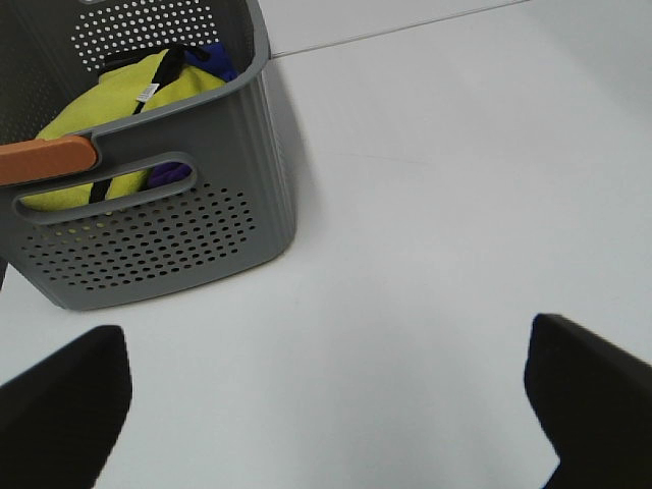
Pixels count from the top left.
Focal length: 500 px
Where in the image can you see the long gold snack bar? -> No long gold snack bar in view, so I can't say.
The spot at pixel [518, 400] nearer to the lens than the orange bar? (Y/N) -> N.
I need to know: is the yellow-green cloth at [123, 92] over 86 cm from the camera? (Y/N) -> N.
